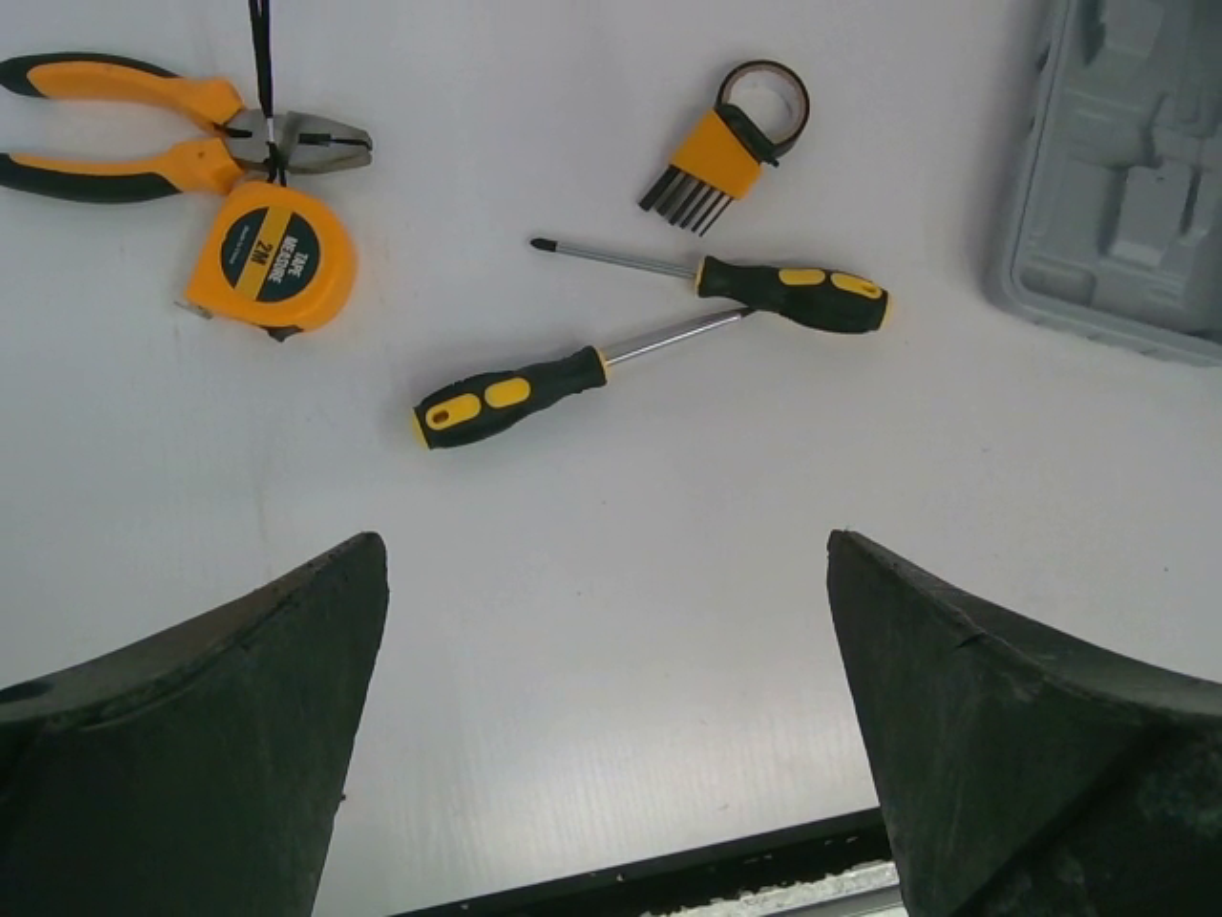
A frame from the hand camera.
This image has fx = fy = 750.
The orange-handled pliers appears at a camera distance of 31.4 cm.
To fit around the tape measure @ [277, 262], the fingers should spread 5.9 cm.
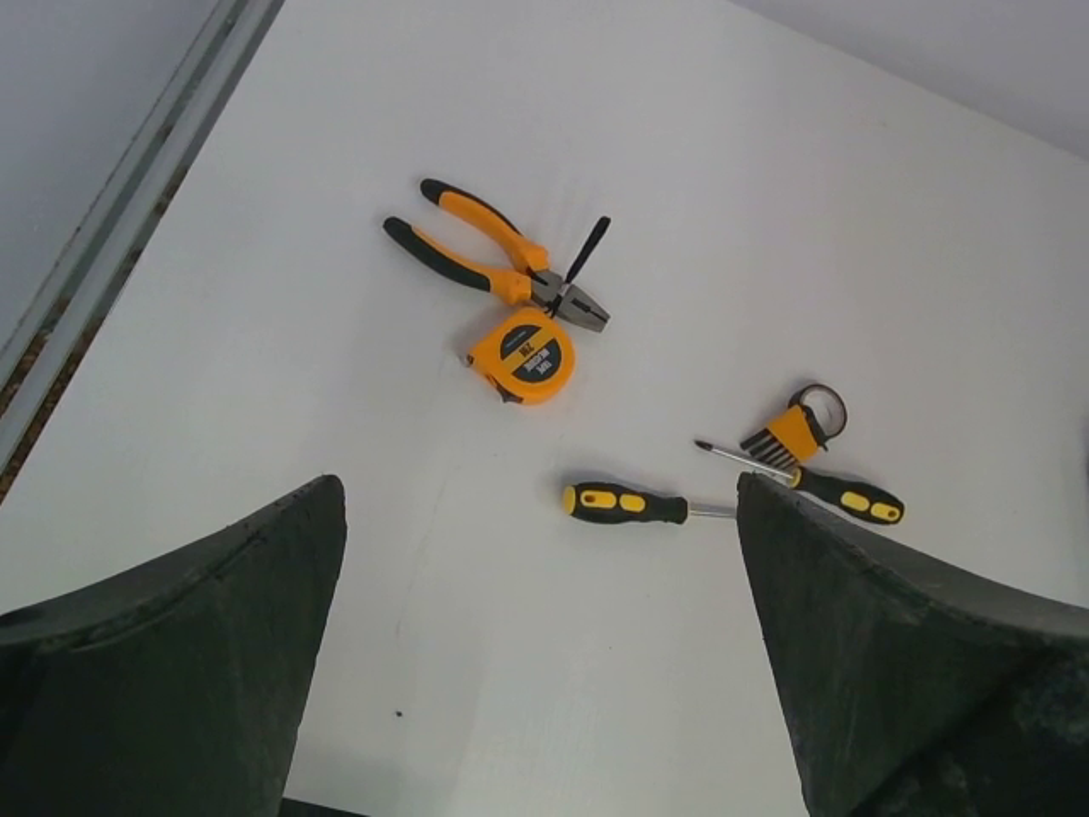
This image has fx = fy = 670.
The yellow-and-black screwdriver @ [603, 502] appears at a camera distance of 40.6 cm.
